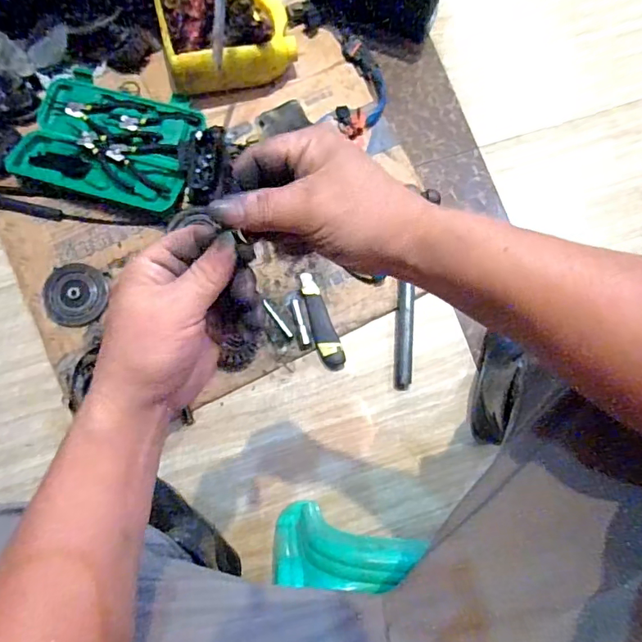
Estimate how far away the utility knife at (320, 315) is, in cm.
79.8
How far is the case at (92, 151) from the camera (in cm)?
85.0
